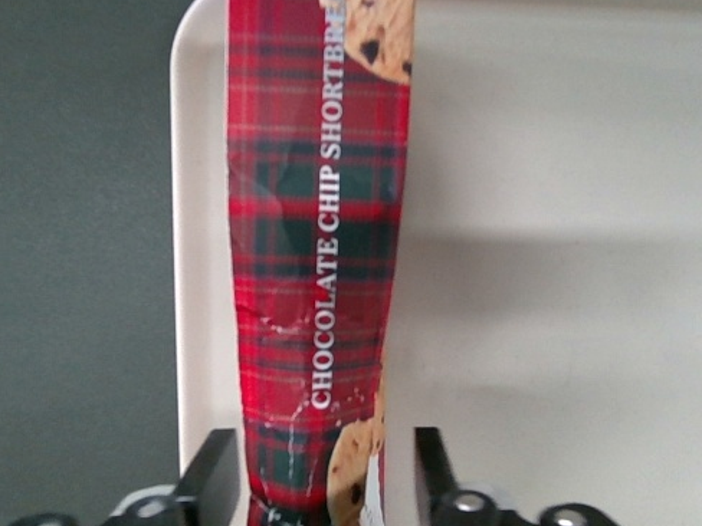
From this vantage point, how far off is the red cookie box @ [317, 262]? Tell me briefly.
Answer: About 126 mm.
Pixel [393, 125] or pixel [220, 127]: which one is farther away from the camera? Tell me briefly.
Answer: I'd go with pixel [220, 127].
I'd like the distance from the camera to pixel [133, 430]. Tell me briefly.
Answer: It's roughly 208 mm from the lens.
